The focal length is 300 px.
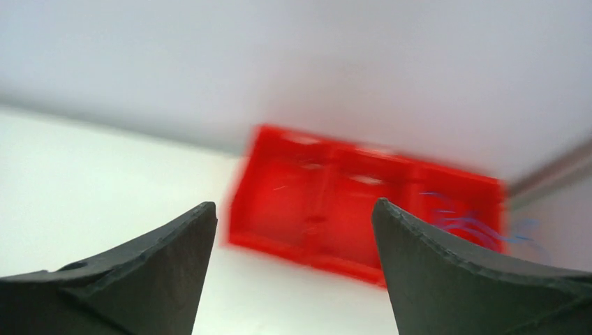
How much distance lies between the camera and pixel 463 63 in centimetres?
28.1

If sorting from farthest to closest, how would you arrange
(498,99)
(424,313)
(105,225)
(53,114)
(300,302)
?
(53,114), (105,225), (300,302), (498,99), (424,313)

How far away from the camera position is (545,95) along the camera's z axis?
11.54 inches

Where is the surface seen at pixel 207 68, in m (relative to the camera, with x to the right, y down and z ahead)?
(-0.109, -0.125, 0.369)

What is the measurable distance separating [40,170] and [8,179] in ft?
0.17

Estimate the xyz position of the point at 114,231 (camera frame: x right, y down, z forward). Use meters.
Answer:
(-0.286, 0.096, 0.468)

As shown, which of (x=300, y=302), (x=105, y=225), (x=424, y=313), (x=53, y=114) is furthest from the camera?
(x=53, y=114)

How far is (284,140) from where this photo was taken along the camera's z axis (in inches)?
18.27

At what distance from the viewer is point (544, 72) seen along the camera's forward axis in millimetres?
271

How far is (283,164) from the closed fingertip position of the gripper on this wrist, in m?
0.36

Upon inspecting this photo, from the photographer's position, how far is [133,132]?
0.55 m

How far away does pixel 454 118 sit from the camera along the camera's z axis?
0.35 meters

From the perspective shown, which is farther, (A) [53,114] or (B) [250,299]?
(A) [53,114]

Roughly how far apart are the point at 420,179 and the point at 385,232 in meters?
0.33

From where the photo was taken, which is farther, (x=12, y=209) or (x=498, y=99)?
(x=12, y=209)

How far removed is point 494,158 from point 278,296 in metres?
0.35

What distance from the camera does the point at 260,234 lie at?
0.46 m

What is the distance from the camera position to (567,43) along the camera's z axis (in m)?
0.24

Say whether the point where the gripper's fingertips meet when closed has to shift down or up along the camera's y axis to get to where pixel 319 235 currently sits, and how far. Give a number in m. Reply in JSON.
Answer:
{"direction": "down", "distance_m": 0.068}

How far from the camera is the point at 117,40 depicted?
1.188 ft

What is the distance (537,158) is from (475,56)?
201 mm

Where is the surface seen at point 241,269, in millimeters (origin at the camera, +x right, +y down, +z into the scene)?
(-81, 146, 444)

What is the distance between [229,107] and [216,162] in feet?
0.41

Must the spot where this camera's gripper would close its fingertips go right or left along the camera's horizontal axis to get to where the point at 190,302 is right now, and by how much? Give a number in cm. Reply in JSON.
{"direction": "left", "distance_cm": 3.9}

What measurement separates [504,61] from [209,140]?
0.43m

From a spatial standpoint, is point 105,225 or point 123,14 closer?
point 123,14

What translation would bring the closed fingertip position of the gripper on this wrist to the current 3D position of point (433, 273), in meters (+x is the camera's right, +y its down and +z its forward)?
(0.040, 0.011, -0.064)
